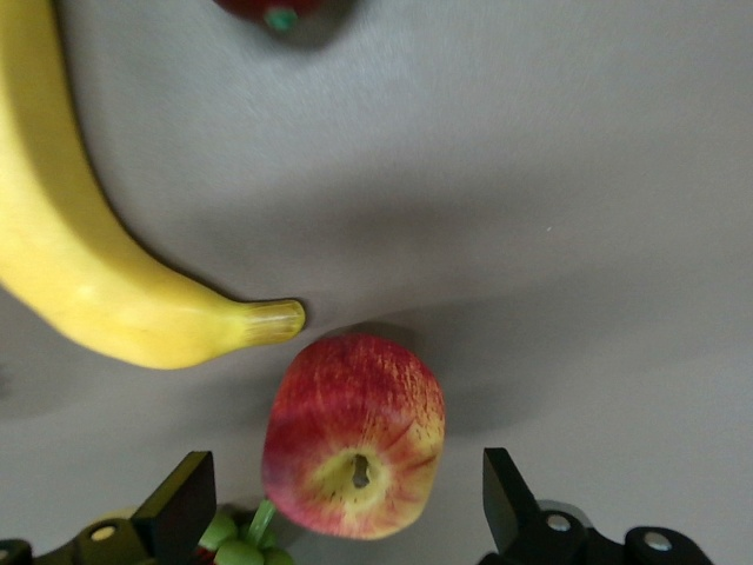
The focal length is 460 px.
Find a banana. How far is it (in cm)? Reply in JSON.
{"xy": [84, 258], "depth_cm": 15.6}
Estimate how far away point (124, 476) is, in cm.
22.7
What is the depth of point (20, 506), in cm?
23.2
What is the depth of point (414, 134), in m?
0.175
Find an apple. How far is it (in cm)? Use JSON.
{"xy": [352, 436], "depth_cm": 14.7}
